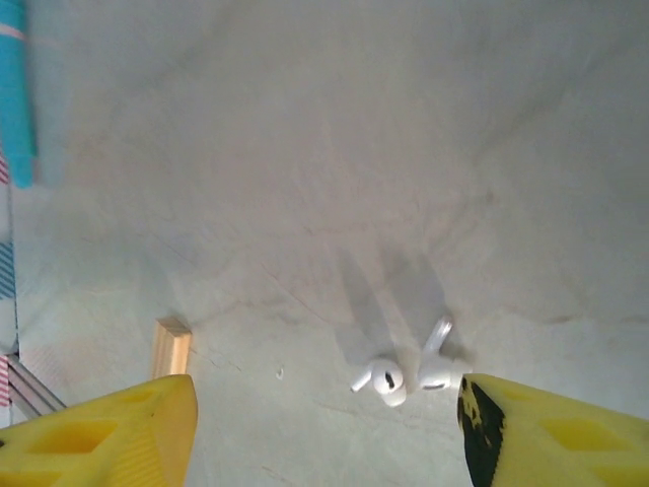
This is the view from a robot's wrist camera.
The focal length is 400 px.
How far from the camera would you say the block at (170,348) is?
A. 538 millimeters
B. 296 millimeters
B. 296 millimeters
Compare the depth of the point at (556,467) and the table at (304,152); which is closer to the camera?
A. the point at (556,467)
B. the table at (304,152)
A. the point at (556,467)
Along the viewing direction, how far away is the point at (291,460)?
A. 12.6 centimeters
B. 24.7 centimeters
B. 24.7 centimeters
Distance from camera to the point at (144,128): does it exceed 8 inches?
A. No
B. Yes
B. Yes
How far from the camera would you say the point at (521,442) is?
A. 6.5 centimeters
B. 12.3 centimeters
A. 6.5 centimeters
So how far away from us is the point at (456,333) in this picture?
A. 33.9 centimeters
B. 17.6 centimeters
B. 17.6 centimeters
